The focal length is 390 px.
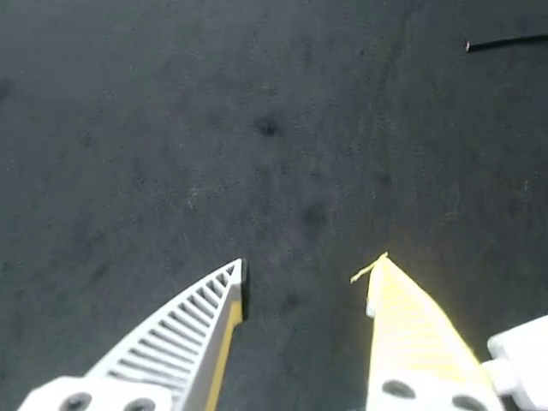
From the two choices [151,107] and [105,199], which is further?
[151,107]

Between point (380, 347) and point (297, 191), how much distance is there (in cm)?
12.9

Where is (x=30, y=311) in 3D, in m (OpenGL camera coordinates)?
(-0.122, -0.058, -0.204)

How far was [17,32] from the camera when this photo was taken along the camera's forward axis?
320 mm

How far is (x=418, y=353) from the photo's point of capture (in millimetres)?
85

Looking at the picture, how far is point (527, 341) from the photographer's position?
0.480 ft

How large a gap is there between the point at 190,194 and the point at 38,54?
18.9cm

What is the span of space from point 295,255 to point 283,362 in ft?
0.163

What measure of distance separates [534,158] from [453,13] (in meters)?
0.114

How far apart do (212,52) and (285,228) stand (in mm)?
144

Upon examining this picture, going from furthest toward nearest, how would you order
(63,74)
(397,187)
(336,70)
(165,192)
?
(63,74) > (336,70) > (165,192) > (397,187)

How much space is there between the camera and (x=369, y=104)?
23.0cm

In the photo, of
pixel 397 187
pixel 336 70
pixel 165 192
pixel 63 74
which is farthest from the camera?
pixel 63 74

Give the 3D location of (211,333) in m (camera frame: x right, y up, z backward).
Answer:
(-0.012, -0.032, -0.093)

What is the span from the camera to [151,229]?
215 mm

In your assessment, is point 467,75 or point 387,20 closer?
point 467,75

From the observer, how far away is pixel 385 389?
0.074 meters

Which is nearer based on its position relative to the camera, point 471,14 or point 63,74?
point 471,14

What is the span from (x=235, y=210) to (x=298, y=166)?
43 millimetres

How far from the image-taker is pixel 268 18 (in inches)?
10.95

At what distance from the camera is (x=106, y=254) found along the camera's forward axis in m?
0.212

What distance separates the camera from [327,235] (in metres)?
0.197

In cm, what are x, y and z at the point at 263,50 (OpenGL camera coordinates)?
(-0.1, 10.2, -26.5)
